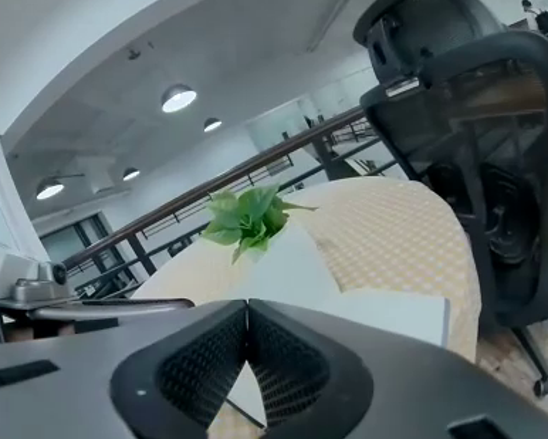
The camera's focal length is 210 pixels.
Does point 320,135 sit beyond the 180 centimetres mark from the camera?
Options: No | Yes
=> No
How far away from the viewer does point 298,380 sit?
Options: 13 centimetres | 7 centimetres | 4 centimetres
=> 7 centimetres
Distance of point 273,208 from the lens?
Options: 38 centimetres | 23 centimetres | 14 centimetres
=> 38 centimetres
